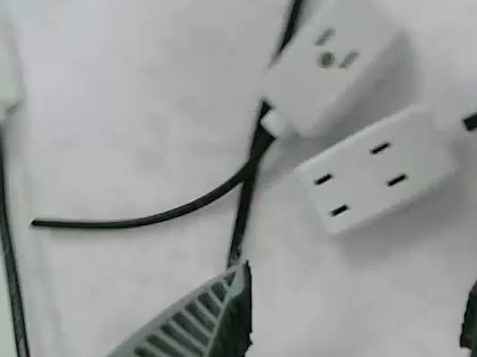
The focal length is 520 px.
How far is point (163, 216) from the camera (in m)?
0.208
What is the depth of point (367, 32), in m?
0.166
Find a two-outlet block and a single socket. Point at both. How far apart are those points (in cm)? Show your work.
Two-outlet block: pixel (373, 171), depth: about 16.8 cm
Single socket: pixel (333, 60), depth: about 17.0 cm
Gap across the image: about 3.9 cm
Depth gap = 17.0 - 16.8 = 0.2 cm
Distance = sqrt(gap across the image^2 + depth gap^2) = sqrt(3.9^2 + 0.2^2) = 3.9 cm
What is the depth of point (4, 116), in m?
0.227
